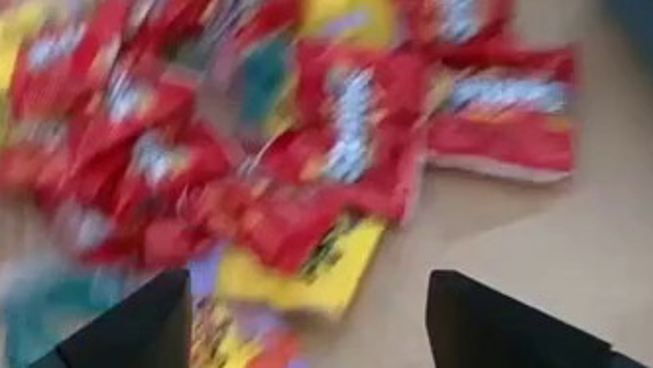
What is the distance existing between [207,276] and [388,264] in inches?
3.12

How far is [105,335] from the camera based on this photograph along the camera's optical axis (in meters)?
0.07

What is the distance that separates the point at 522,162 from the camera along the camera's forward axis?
0.29 meters

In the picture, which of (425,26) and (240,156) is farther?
(425,26)

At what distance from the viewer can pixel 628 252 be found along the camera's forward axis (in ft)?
0.93

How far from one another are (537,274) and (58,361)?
24.4 centimetres

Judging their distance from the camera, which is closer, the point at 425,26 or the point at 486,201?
the point at 486,201

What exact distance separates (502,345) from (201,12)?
284 millimetres

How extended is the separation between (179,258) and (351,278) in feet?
0.25

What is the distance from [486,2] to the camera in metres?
0.33

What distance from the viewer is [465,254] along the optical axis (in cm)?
28.6

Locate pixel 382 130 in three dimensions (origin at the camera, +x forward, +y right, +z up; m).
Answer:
(0.296, 0.024, 0.024)

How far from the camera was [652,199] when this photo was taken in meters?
0.29

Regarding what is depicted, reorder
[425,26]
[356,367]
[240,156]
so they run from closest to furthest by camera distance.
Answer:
[356,367]
[240,156]
[425,26]

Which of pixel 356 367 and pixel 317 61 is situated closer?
pixel 356 367

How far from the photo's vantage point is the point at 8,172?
0.981 ft

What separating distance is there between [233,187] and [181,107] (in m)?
0.05

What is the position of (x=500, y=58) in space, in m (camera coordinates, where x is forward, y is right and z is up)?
(0.314, 0.081, 0.060)

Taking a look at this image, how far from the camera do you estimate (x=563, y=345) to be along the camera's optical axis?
0.263 ft

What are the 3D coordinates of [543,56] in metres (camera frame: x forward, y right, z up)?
(0.316, 0.102, 0.061)

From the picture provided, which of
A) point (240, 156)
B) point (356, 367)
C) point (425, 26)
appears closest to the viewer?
point (356, 367)

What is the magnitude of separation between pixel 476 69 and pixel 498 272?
0.10 meters

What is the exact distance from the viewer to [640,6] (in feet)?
0.98
